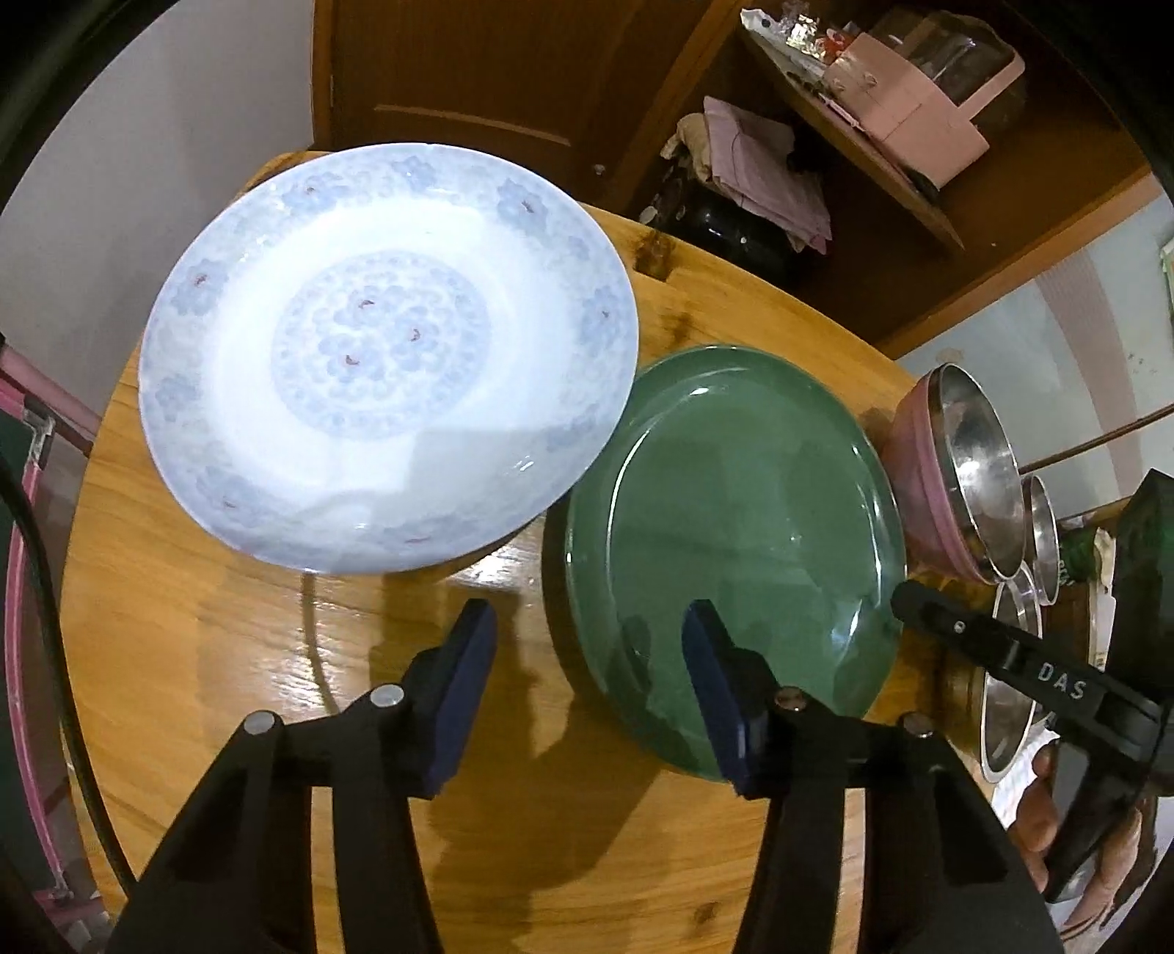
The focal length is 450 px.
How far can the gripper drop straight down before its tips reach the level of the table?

2.2 cm

